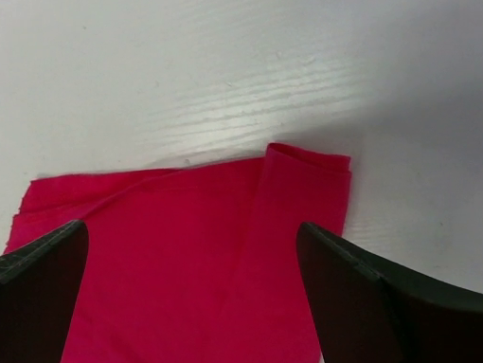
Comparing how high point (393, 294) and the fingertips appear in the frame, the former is lower.
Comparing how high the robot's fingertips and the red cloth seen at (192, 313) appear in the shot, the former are higher.
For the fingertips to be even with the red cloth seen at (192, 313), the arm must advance 0.5 inches.
